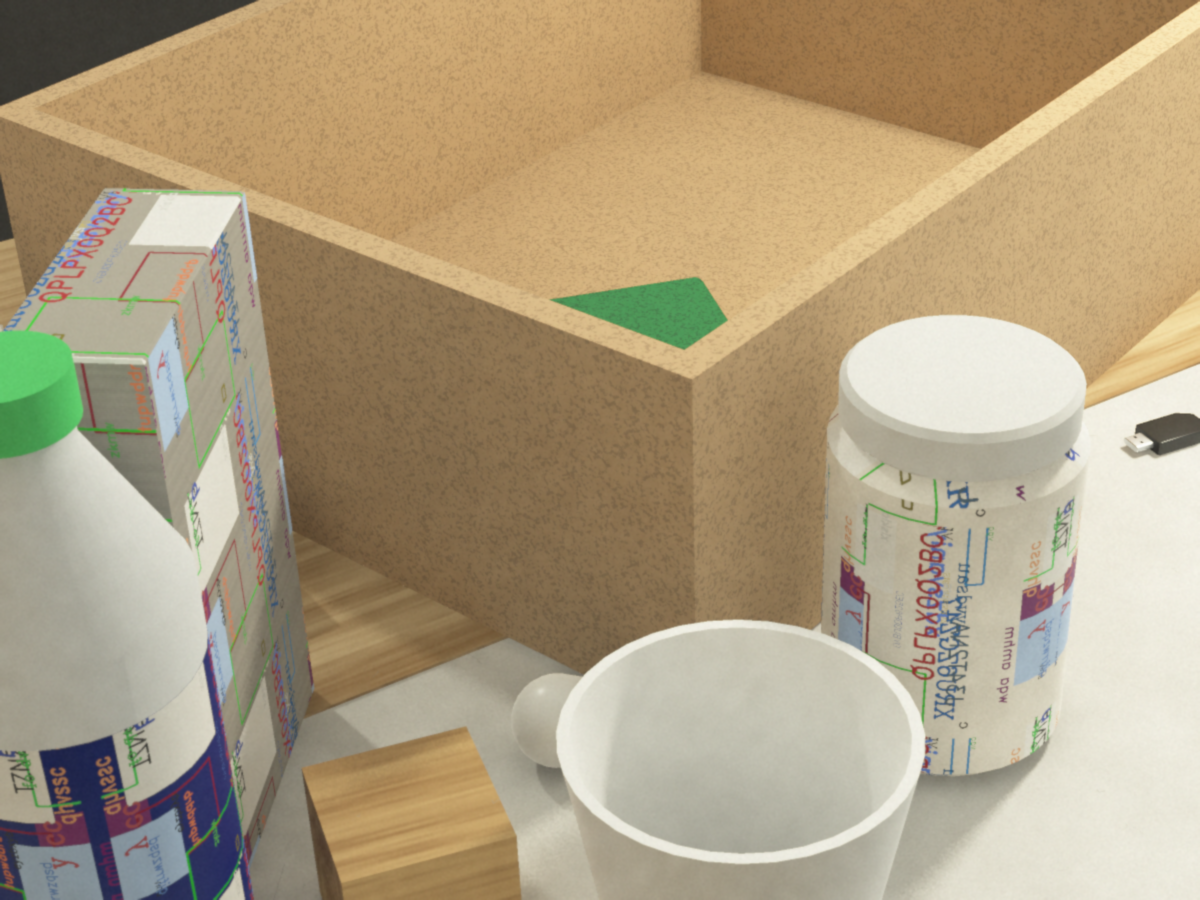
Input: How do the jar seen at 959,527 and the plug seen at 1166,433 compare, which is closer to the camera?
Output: jar
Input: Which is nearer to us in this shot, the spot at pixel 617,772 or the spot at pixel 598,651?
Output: spot at pixel 617,772
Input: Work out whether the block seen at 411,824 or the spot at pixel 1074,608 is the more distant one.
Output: spot at pixel 1074,608
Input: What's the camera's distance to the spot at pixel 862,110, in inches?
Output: 38
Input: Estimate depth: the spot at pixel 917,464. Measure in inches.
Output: 21
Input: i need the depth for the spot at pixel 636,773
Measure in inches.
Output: 21
